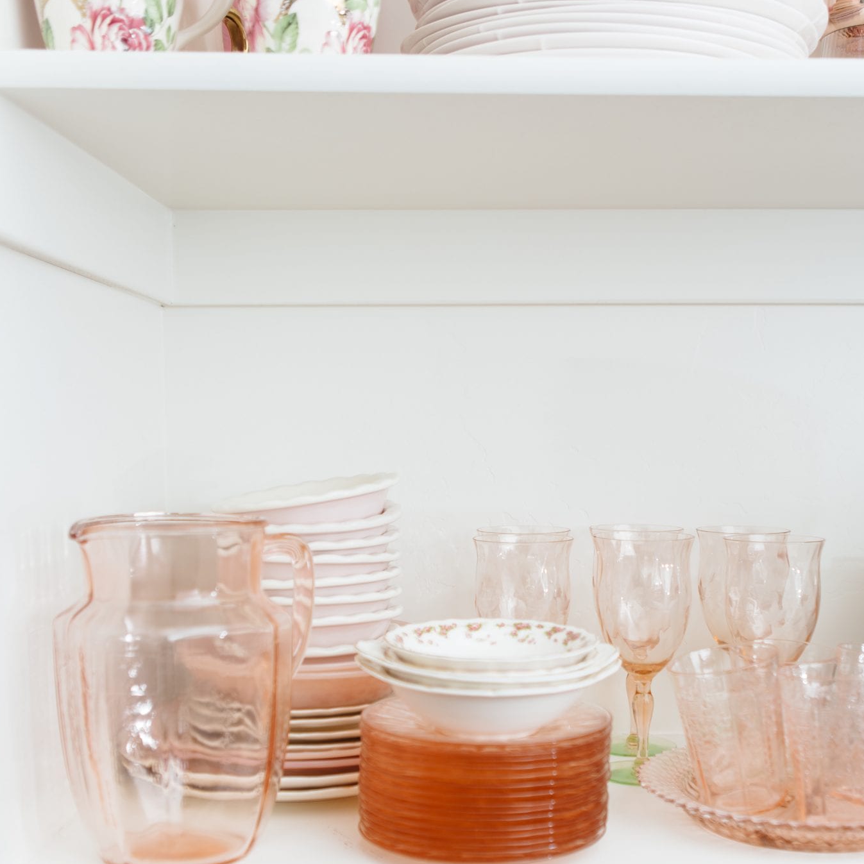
- The pink glass plate with beaded edge at pixel (816,833) or pixel (588,238): which one is farther away from the camera?
- Pixel (588,238)
- Next: the white bowl with floral rim at pixel (486,702) or pixel (798,499), which is closer to the camera?
- The white bowl with floral rim at pixel (486,702)
- What distance is the pink glass pitcher at pixel (179,684) from the camera at?
- 88.0 cm
- depth from camera for pixel (691,337)
- 115.6 cm
